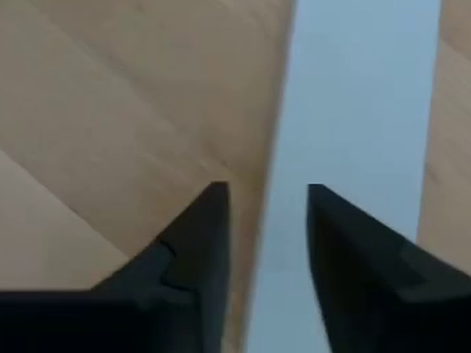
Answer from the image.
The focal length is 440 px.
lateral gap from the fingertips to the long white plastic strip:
Right: 3.5 centimeters
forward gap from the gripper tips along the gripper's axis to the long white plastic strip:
4.9 centimeters
